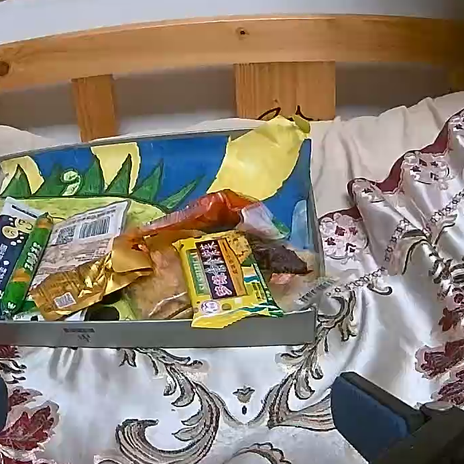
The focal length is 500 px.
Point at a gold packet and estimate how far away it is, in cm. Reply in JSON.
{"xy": [80, 288], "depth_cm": 37.2}
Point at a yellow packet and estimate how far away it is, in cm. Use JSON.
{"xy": [224, 281], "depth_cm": 32.9}
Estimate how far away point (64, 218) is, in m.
0.491
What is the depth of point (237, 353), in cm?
33.8
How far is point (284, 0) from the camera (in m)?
0.543
